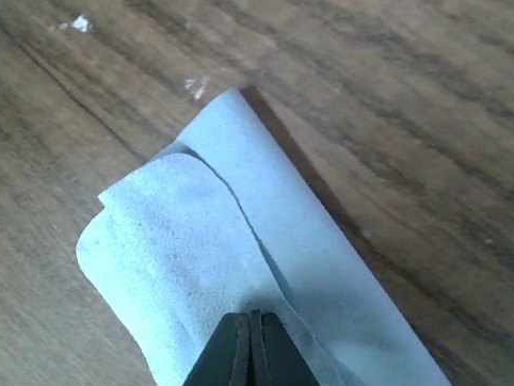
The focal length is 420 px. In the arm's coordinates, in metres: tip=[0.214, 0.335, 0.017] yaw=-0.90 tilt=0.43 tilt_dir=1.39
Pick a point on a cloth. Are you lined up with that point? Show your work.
Cloth: pixel (214, 229)
Where the gripper would land: (253, 328)
Error right in the picture ≈ -0.007 m
Error up in the picture ≈ 0.025 m
Picture right, in the arm's axes = (cos(yaw), sin(yaw)) = (cos(-0.90), sin(-0.90)) = (0.622, -0.783)
Picture up, in the arm's axes = (-sin(yaw), cos(yaw)) = (0.783, 0.622)
Move = error right * picture right + error up * picture up = -0.007 * (0.622, -0.783) + 0.025 * (0.783, 0.622) = (0.015, 0.021) m
New position = tip + move = (0.214, 0.335) + (0.015, 0.021) = (0.229, 0.356) m
Distance to move = sqrt(0.015^2 + 0.021^2) = 0.026 m
Lined up (within 0.02 m)? 0.026 >= 0.02, so no
